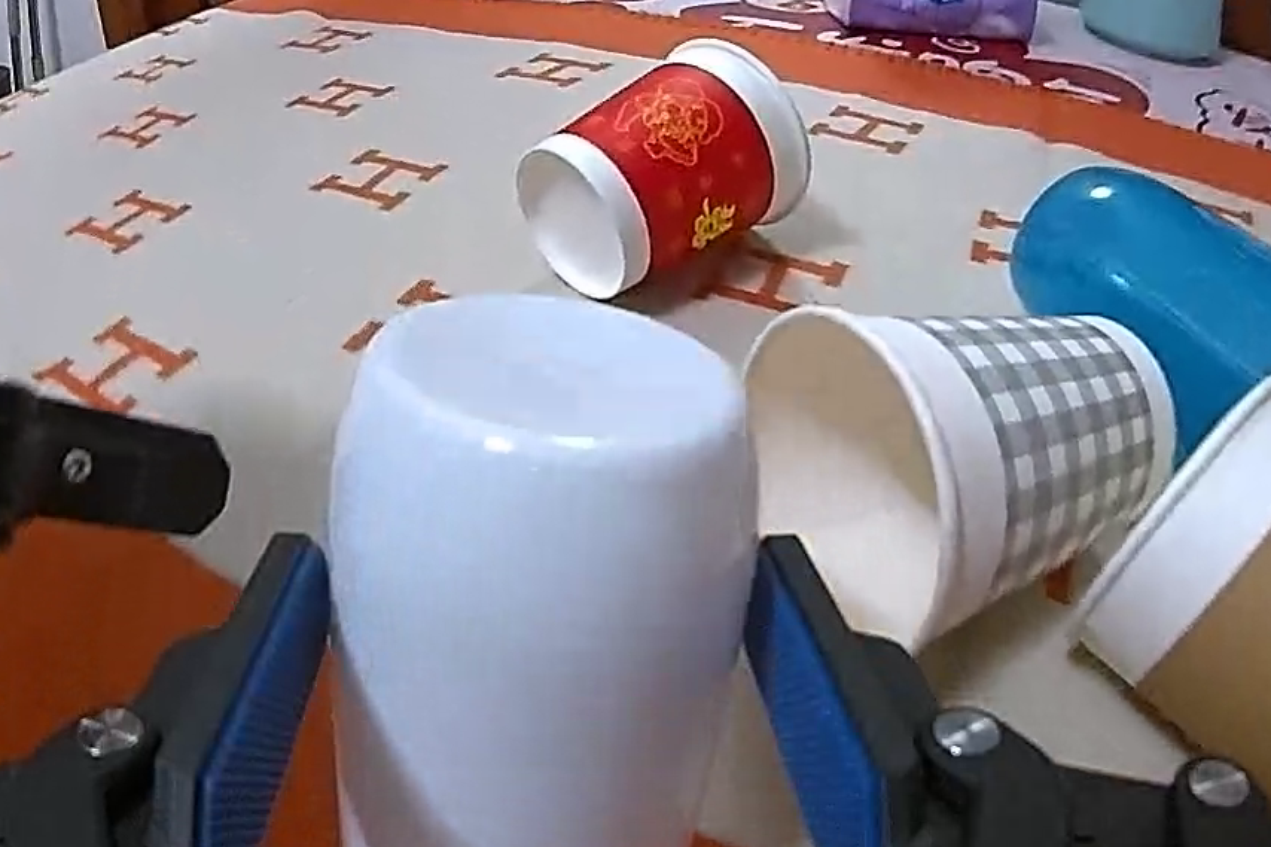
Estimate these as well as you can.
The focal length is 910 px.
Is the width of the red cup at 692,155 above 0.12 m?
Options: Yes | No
No
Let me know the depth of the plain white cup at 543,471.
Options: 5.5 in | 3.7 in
3.7 in
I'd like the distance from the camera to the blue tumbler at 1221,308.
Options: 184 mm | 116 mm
184 mm
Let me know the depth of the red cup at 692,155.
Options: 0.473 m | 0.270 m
0.270 m
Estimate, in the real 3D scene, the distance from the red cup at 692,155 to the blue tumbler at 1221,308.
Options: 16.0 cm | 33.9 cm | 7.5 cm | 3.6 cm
16.0 cm
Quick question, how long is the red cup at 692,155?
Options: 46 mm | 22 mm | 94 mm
94 mm
